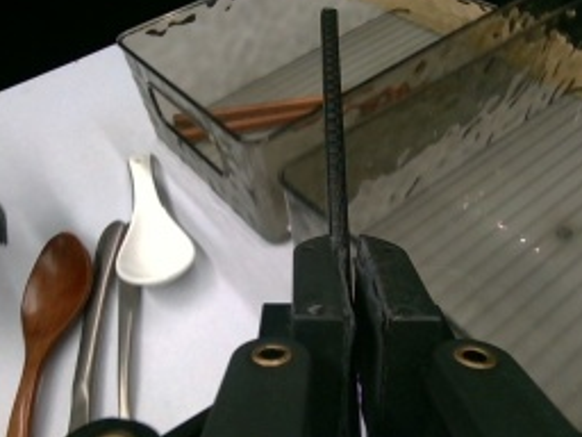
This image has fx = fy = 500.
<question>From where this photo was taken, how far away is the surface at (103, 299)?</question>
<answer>267mm</answer>
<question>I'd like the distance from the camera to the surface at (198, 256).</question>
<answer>288mm</answer>
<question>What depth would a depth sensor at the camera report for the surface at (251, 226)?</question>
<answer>294mm</answer>
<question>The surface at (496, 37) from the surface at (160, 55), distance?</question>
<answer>218mm</answer>
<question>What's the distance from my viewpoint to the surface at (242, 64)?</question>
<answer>387mm</answer>
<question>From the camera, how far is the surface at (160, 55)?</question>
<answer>341mm</answer>
